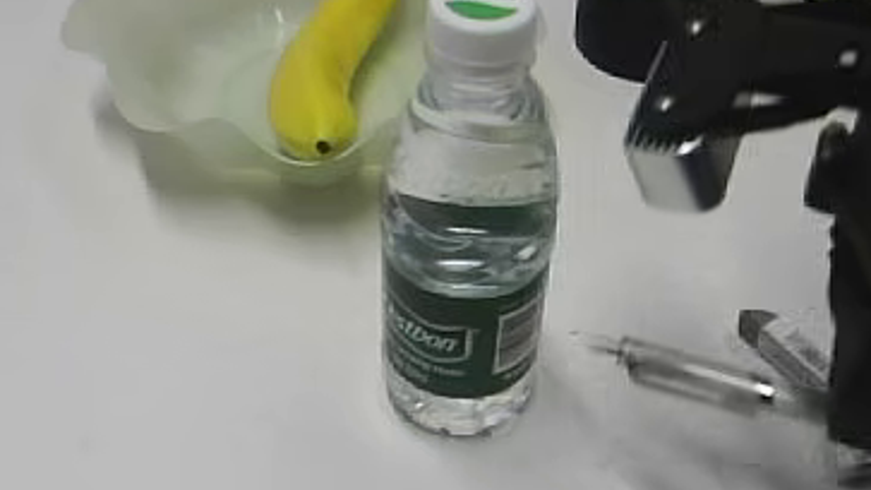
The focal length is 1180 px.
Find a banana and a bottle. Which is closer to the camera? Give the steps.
Banana: at (313, 114), depth ≈ 47.6 cm
Bottle: at (471, 178), depth ≈ 35.5 cm
Depths: 35.5 < 47.6
Answer: bottle
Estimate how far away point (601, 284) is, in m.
0.495
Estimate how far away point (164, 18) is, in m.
0.574
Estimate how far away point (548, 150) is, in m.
0.367
